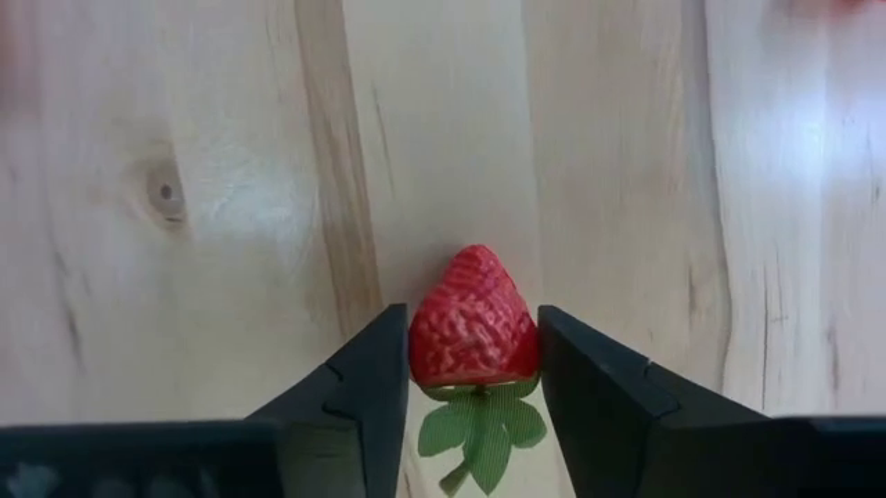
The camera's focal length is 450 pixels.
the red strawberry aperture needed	1.0 inches
